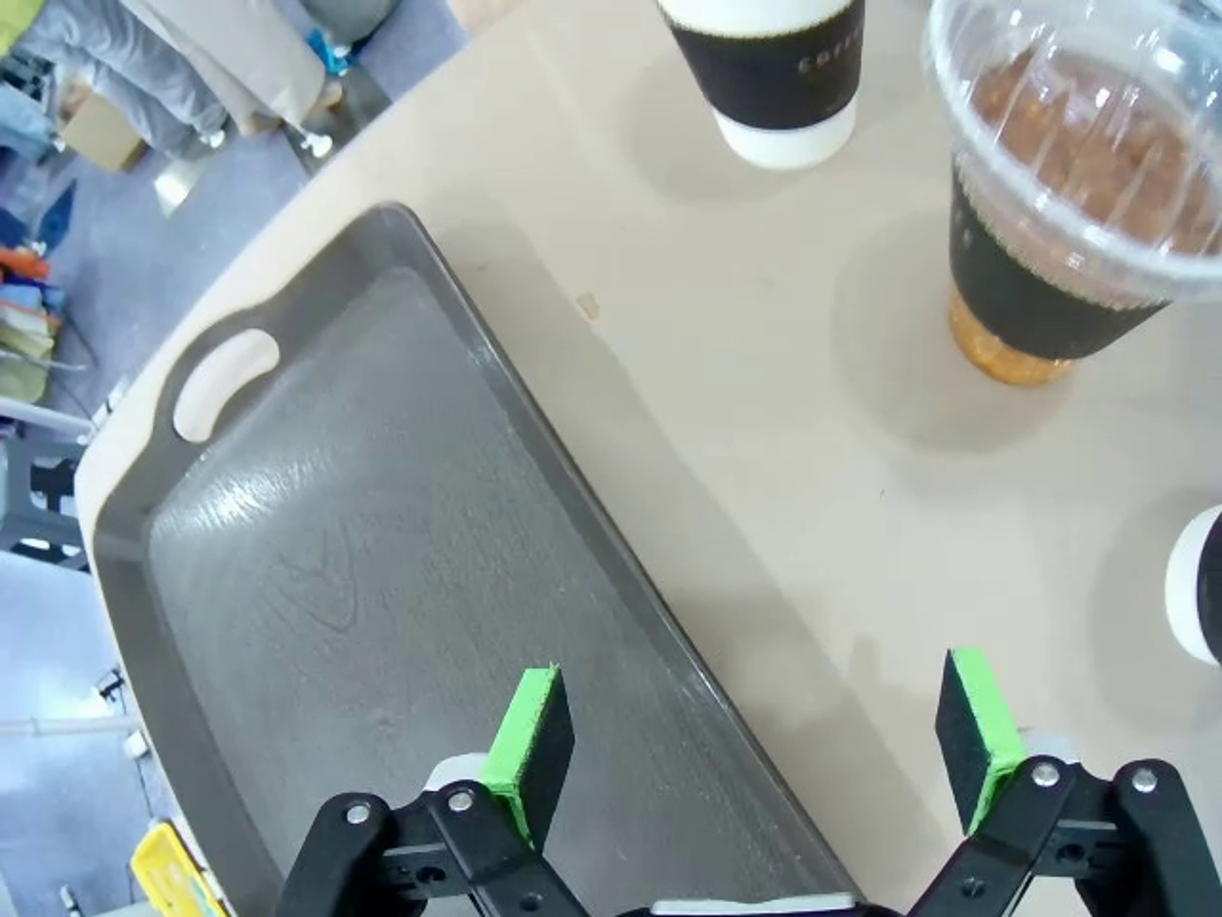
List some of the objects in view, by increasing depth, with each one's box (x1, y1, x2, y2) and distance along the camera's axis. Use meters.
white paper coffee cup: [661, 0, 865, 170], 0.204 m
gray serving tray: [92, 206, 852, 917], 0.298 m
yellow plastic object: [130, 823, 229, 917], 1.224 m
gray plastic stool: [0, 439, 88, 569], 1.477 m
cardboard box: [61, 90, 145, 172], 1.681 m

